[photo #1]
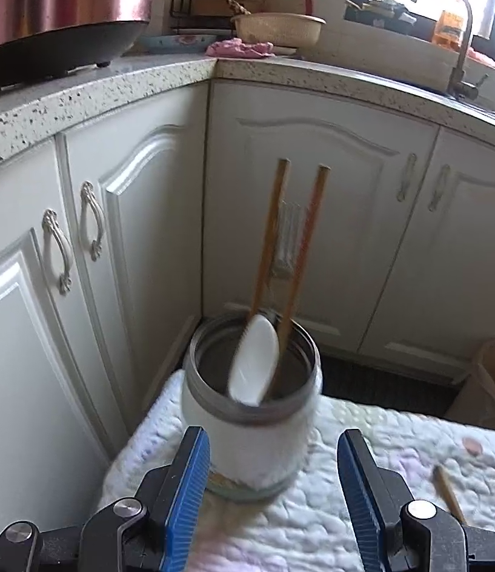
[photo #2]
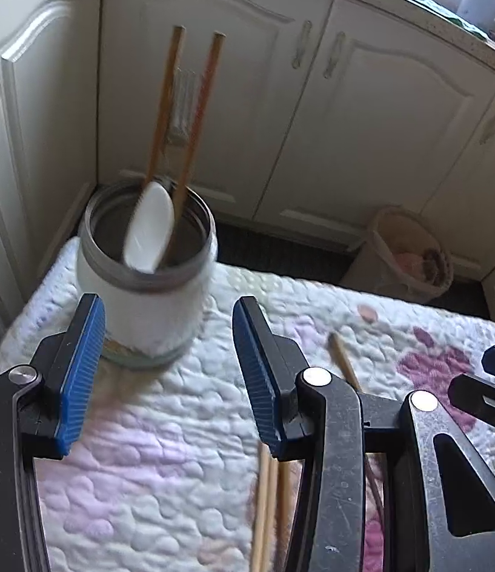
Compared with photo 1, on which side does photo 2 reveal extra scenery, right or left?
right

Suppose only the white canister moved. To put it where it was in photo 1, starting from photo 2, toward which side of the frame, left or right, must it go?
right

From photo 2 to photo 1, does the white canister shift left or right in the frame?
right

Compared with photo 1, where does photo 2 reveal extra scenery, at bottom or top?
bottom

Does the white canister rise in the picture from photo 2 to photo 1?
no

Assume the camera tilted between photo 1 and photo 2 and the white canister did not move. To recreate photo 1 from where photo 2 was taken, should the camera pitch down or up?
up

